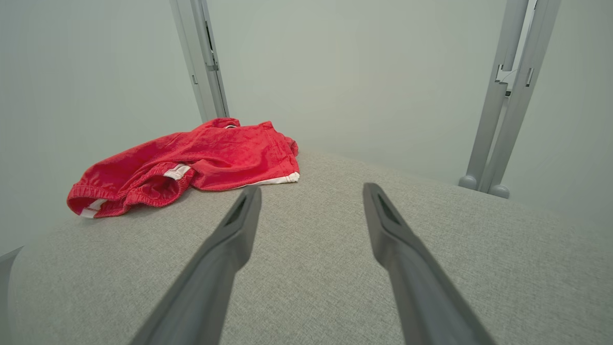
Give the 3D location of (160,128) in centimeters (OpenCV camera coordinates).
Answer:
(-56.8, -17.1, 97.9)

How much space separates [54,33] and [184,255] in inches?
34.88

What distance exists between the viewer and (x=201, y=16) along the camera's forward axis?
0.994 m

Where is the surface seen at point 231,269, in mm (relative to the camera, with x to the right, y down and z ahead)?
(-23, 30, 77)

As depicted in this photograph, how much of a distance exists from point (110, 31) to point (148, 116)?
29.3 cm

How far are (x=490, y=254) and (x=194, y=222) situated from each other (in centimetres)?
33.9

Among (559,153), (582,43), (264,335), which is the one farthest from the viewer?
(559,153)

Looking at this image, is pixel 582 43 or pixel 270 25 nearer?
pixel 582 43

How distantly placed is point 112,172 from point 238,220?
39.2 centimetres

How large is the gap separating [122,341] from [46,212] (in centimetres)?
87.7

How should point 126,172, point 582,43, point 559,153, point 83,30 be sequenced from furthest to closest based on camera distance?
point 83,30
point 559,153
point 582,43
point 126,172

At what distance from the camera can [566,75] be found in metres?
0.451

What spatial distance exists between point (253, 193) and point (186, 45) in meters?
1.106

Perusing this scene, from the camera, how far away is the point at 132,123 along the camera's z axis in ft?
2.973

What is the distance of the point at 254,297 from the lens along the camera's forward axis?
229 mm

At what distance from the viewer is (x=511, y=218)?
30.3 centimetres

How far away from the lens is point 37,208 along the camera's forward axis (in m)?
0.756

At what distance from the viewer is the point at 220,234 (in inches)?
3.21

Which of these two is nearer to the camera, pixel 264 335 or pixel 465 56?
pixel 264 335

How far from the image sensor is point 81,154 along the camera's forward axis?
0.814 meters

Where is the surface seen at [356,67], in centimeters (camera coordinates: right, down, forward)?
(13.8, -29.2, 71.1)

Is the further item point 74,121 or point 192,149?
point 74,121

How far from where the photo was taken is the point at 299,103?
89.0 centimetres
